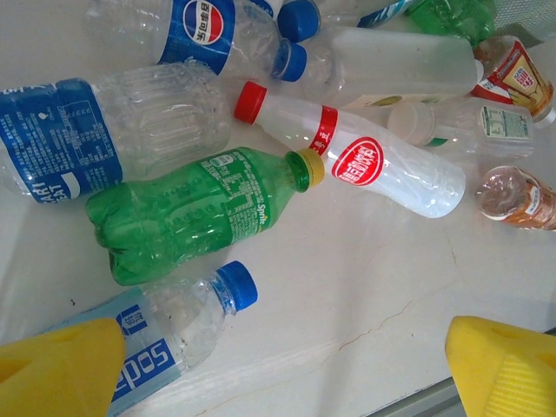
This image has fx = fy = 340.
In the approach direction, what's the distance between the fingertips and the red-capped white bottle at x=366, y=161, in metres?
0.187 m
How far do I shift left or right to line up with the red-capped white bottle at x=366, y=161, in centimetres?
right by 6.6 cm
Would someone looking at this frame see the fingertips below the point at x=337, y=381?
no
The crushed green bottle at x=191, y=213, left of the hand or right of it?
left
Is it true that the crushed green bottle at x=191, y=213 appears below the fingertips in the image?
no
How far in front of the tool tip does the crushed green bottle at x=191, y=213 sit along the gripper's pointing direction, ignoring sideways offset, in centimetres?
10.8 cm
